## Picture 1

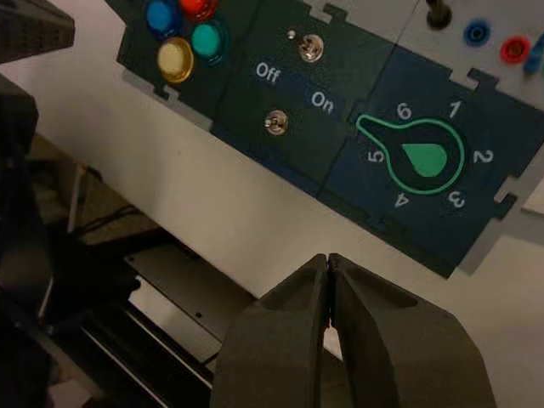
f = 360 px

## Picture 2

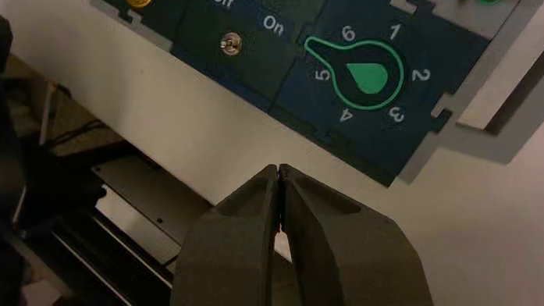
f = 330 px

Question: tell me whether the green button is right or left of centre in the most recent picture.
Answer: Right.

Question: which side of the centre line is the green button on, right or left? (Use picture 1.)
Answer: Right.

